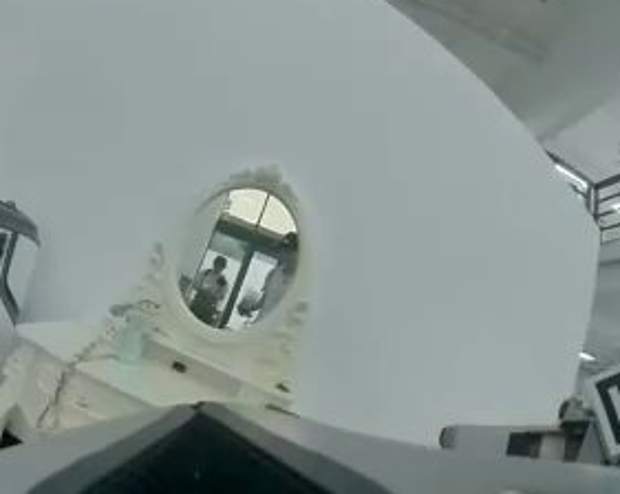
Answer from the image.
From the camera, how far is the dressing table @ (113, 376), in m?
0.758m

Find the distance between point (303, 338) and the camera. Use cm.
123.2cm

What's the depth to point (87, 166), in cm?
114.2cm

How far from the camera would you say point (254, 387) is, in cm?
106.8cm

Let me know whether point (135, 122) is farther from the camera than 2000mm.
no

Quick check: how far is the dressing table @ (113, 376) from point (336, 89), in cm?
139.2cm

